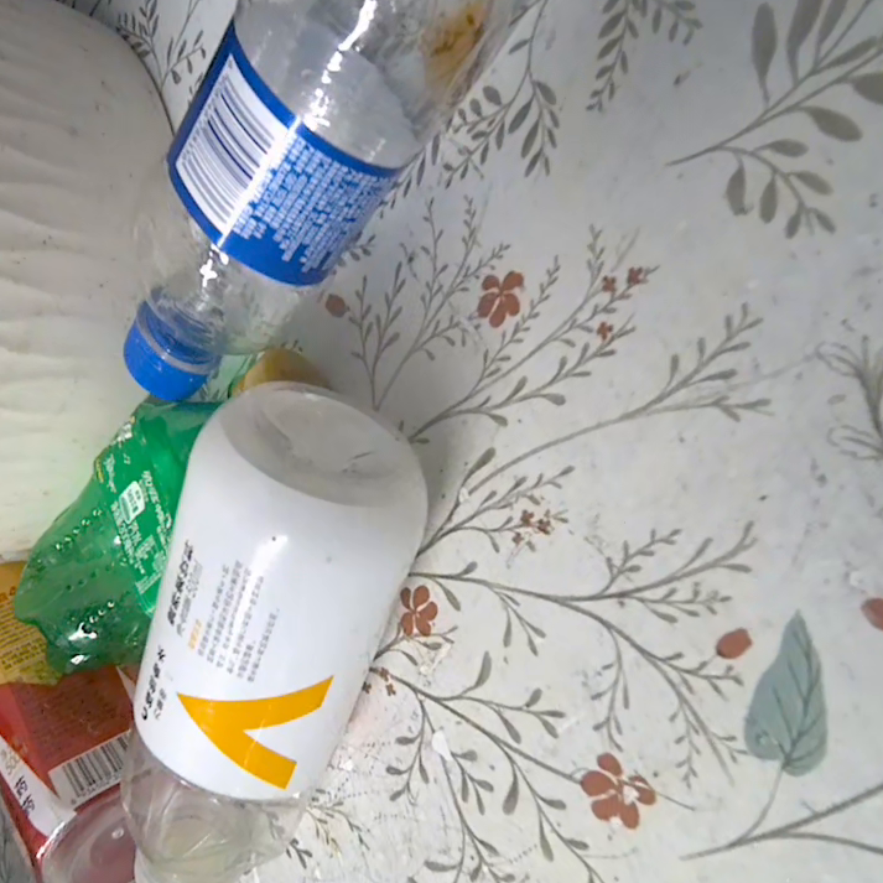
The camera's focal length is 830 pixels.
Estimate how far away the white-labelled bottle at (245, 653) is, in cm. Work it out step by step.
Real size ~ 6.1 cm
Opposite edges: (151, 631), (363, 681)
Apparent size = sqrt((363 - 151)**2 + (681 - 631)**2) = 218 px
Distance = focal length * real size / apparent size = 830 * 6.1 / 218 = 23.2 cm
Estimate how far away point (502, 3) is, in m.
0.213
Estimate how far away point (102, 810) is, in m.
0.306
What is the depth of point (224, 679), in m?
0.227
